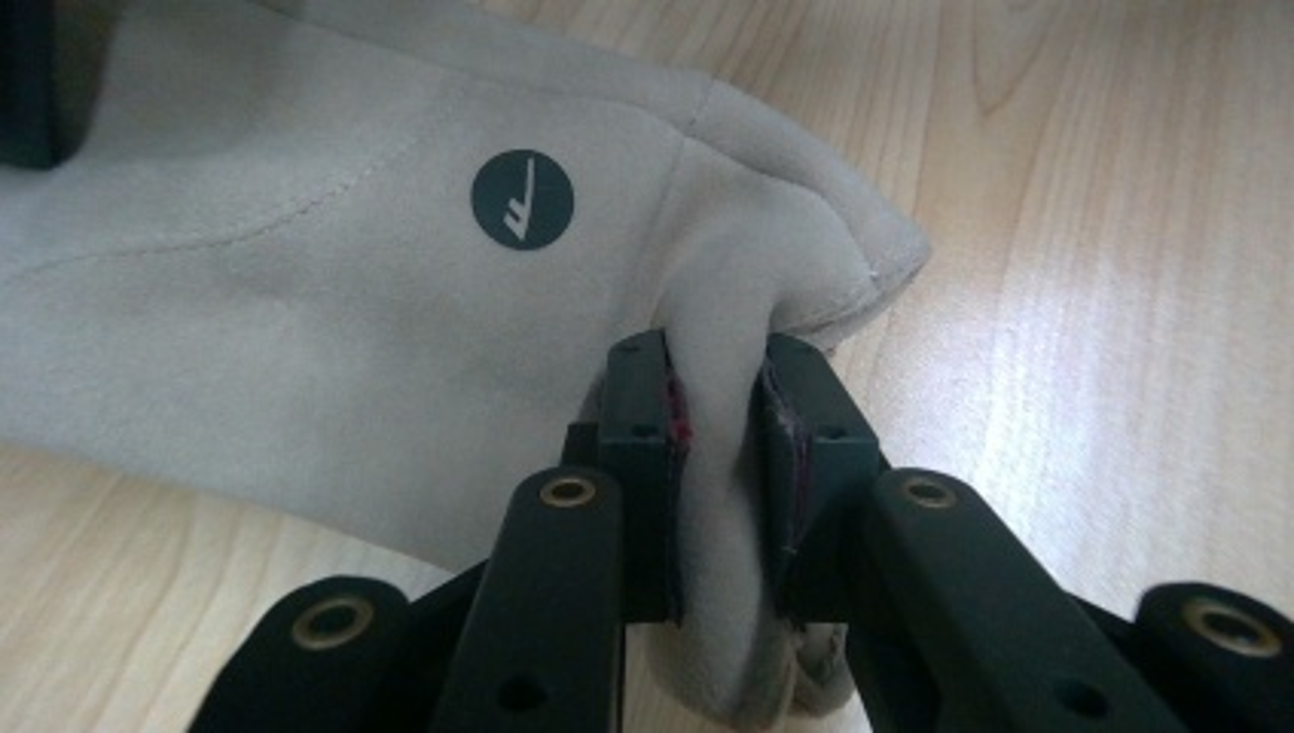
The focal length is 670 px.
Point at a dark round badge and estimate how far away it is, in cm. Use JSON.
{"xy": [523, 193], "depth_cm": 13.2}
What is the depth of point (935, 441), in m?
0.122
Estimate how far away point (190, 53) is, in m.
0.156
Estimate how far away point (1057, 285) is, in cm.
13.0
